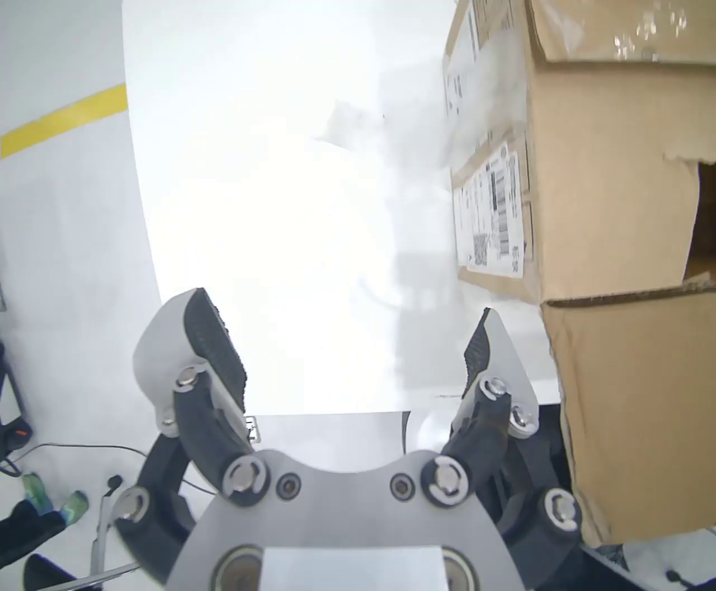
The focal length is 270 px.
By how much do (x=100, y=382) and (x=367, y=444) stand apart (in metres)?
1.163

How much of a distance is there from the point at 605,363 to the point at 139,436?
1.557m

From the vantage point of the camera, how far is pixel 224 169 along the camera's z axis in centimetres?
30.7

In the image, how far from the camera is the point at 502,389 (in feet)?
0.274

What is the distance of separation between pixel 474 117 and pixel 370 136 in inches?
4.58

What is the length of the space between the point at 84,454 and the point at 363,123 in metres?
1.814

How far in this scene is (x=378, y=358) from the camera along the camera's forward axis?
0.327 meters

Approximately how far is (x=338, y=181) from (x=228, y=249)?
15.4 centimetres

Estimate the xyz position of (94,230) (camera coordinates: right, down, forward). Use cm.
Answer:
(-99.8, -26.5, 98.8)

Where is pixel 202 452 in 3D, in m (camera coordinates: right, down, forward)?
(-0.037, 0.039, 0.066)

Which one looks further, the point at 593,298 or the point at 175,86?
the point at 175,86

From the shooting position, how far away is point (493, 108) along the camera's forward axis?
0.168m

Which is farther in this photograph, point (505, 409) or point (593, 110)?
point (593, 110)

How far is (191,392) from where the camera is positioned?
77mm

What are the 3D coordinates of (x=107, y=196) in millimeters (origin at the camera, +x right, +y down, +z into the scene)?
(-919, -388, 962)

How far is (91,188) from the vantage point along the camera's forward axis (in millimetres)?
962

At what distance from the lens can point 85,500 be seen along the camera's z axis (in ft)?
3.953

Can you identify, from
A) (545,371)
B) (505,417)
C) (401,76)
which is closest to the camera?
(505,417)

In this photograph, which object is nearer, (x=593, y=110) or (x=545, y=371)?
(x=593, y=110)

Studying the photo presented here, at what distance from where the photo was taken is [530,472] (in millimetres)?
74

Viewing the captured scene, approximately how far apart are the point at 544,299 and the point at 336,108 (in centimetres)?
27.8

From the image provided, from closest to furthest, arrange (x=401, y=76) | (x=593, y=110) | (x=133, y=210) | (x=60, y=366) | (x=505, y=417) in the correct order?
(x=505, y=417) → (x=593, y=110) → (x=401, y=76) → (x=133, y=210) → (x=60, y=366)

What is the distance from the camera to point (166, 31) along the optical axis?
28.7cm
